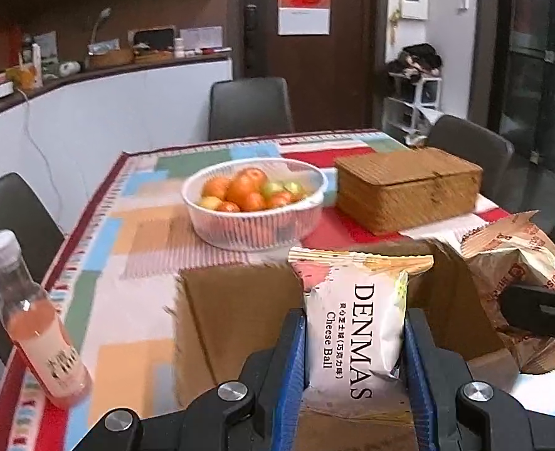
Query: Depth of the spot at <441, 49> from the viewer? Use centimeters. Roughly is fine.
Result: about 201cm
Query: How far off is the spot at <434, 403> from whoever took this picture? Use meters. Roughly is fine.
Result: about 0.07m
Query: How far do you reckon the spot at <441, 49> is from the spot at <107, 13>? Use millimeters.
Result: about 1988mm
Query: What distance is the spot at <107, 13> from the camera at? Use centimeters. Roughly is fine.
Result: about 181cm
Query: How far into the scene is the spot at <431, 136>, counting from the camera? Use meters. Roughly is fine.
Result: about 1.04m
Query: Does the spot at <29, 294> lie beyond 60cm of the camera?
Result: nope
